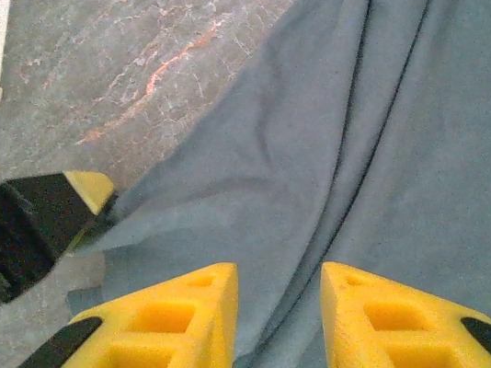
Q: So is the t-shirt at pixel column 394, row 110 left of the fingers, or right of them?
A: Right
Q: What forward advance puts the fingertips level with the t-shirt at pixel column 394, row 110? A rough figure will do.
A: Roughly 14 centimetres
